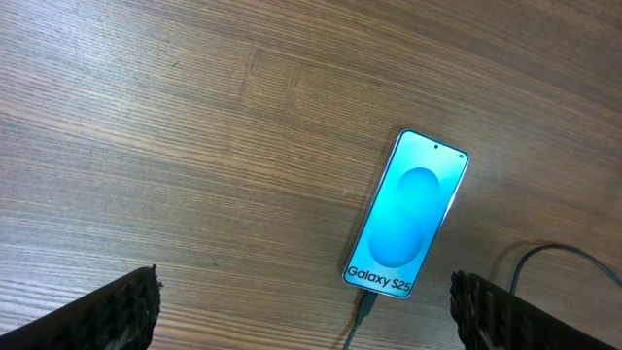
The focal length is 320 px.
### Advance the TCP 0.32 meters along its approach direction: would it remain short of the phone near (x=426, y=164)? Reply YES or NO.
NO

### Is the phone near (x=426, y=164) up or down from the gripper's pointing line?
down

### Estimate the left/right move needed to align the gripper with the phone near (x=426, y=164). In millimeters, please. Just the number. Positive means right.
100

